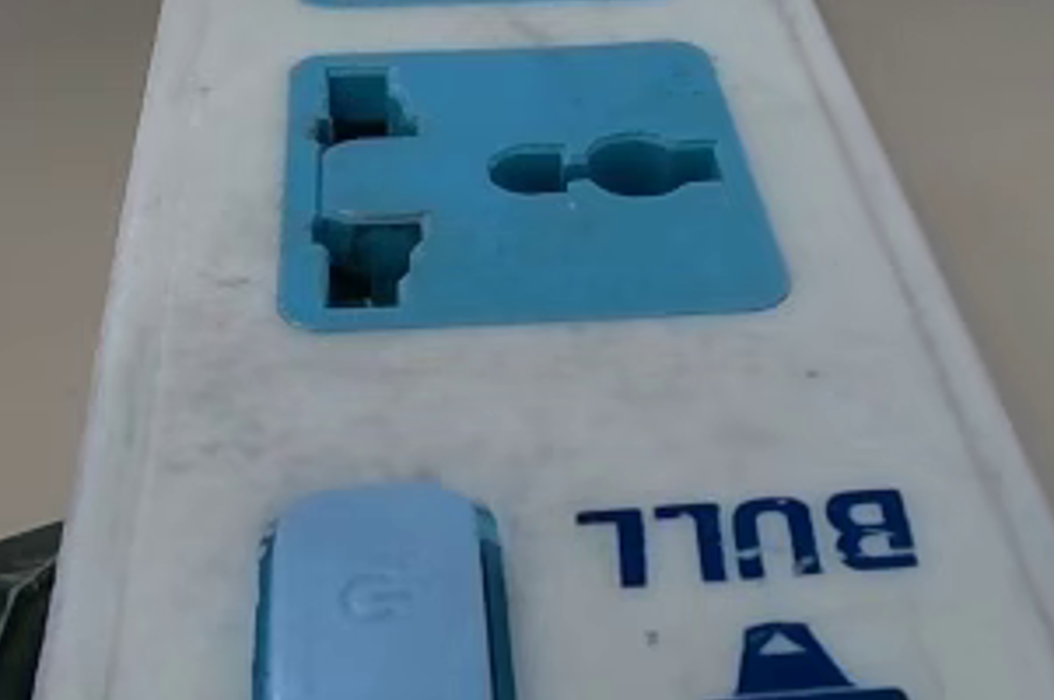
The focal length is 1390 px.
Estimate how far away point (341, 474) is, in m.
0.076
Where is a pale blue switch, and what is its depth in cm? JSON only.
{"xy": [376, 642], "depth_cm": 6.6}
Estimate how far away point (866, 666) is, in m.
0.067
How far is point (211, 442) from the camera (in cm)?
7.8
